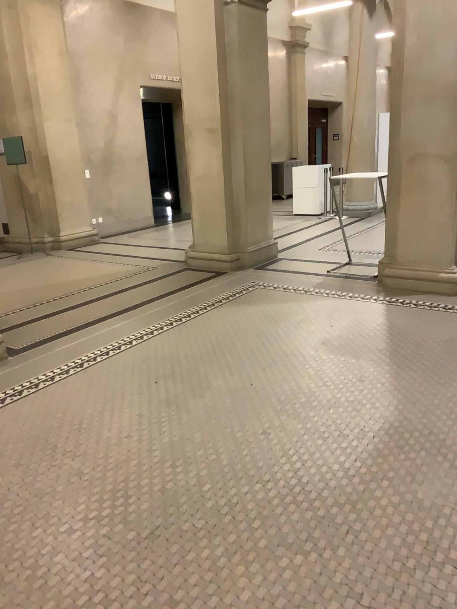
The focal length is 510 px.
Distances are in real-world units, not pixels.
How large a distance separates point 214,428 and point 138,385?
79 cm

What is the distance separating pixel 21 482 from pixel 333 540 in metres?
1.48

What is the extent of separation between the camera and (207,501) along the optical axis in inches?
87.5

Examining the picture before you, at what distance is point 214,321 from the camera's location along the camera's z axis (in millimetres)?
4488

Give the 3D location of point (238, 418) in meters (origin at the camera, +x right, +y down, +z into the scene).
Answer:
(0.06, 0.69, 2.88)

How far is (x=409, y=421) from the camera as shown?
109 inches

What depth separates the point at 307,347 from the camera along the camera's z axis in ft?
12.5

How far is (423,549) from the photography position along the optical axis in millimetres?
1906

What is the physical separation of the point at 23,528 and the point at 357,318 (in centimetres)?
307

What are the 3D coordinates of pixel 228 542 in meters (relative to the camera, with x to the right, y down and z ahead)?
(0.00, 0.96, 1.99)

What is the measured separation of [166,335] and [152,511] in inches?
84.5

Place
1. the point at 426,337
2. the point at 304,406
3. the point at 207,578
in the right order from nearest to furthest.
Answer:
the point at 207,578 → the point at 304,406 → the point at 426,337

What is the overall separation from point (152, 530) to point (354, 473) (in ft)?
3.12

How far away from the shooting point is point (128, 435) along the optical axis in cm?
278

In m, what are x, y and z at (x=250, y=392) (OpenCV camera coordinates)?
(0.14, 0.59, 3.18)

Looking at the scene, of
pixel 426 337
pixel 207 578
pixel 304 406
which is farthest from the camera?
pixel 426 337

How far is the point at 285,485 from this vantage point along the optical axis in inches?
90.6

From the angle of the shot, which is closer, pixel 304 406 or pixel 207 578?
pixel 207 578

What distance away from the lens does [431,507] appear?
2.12 meters

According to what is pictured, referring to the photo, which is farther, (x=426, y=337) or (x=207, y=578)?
(x=426, y=337)

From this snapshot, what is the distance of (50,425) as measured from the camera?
9.62ft

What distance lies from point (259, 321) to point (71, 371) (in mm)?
1627
